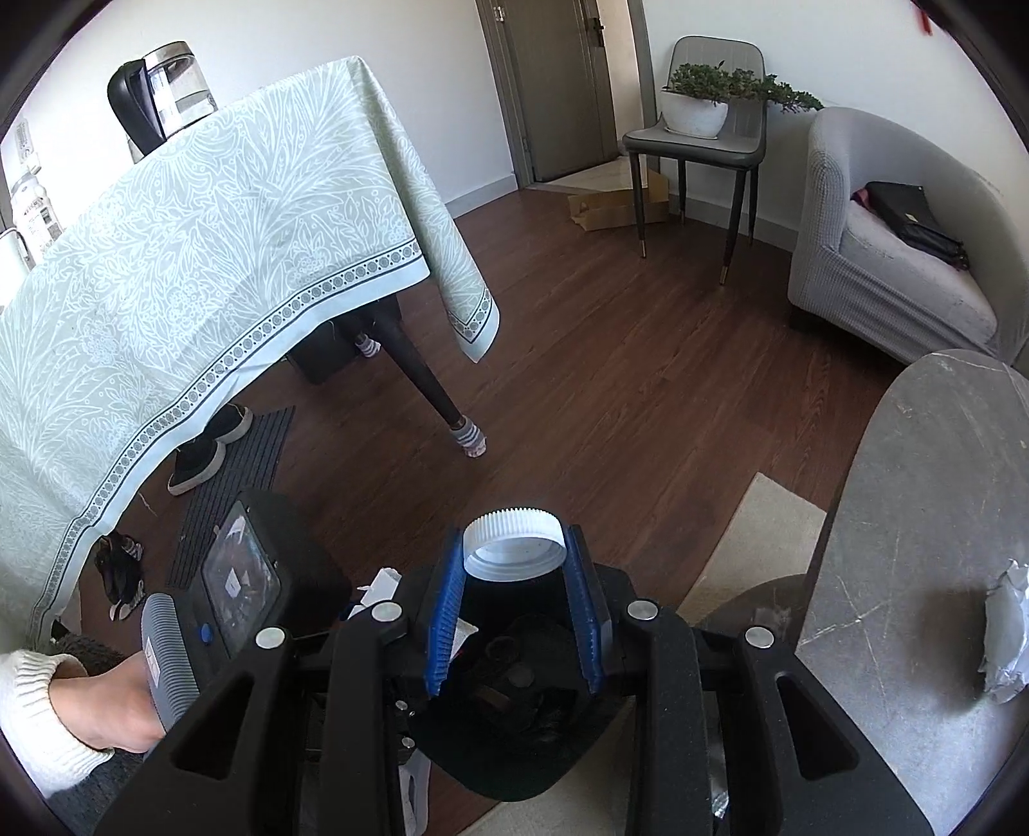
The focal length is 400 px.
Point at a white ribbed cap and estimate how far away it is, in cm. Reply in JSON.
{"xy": [516, 544], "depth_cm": 11.2}
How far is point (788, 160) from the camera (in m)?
0.872
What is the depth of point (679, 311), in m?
0.997
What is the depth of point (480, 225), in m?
1.646
